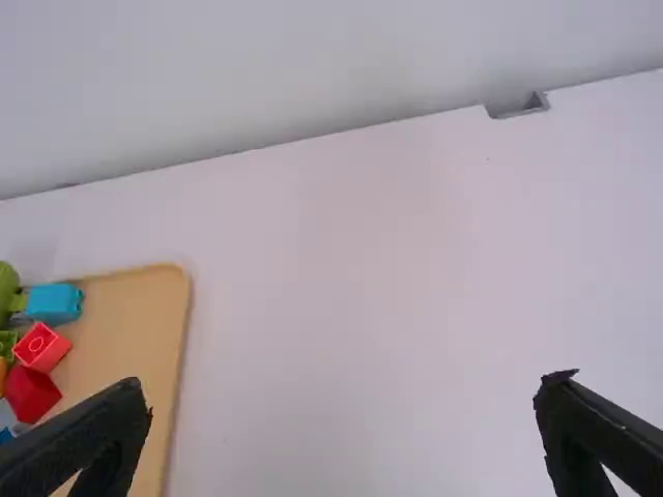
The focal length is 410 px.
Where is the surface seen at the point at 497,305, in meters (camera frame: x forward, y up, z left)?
(0.327, -0.043, -0.127)

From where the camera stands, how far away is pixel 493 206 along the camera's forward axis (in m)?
0.38

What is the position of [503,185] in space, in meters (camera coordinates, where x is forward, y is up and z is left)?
(0.393, 0.065, -0.159)

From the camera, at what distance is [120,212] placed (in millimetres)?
466

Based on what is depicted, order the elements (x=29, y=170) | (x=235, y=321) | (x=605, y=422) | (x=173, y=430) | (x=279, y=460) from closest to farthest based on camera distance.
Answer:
1. (x=605, y=422)
2. (x=279, y=460)
3. (x=173, y=430)
4. (x=235, y=321)
5. (x=29, y=170)

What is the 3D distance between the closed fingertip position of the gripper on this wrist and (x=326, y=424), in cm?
22.5

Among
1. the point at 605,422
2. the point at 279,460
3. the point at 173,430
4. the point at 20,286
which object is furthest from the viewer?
the point at 20,286

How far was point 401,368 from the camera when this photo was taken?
0.31 meters

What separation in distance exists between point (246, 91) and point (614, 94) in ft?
1.33

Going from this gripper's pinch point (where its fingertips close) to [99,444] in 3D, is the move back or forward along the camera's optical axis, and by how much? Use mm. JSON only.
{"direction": "back", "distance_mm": 18}

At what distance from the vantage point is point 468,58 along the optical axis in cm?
44.1

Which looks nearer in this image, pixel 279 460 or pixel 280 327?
pixel 279 460

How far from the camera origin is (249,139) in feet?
1.66

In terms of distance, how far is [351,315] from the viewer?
344 mm

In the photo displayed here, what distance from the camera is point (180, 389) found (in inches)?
13.15

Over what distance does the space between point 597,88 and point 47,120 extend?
0.62 m

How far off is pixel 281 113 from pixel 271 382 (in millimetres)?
312

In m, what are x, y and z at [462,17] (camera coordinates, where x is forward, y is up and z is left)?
(0.404, 0.238, -0.123)

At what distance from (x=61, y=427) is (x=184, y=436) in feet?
0.91

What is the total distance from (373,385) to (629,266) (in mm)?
230

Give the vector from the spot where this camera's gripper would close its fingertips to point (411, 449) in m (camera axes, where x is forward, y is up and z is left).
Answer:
(0.186, -0.104, -0.049)

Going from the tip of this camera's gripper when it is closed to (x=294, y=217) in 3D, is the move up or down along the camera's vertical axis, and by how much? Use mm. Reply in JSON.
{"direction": "up", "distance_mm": 70}

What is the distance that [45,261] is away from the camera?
443 millimetres

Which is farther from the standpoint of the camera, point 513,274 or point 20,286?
point 20,286

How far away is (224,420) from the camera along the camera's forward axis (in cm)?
31.4

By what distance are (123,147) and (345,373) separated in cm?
39.8

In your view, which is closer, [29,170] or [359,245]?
[359,245]
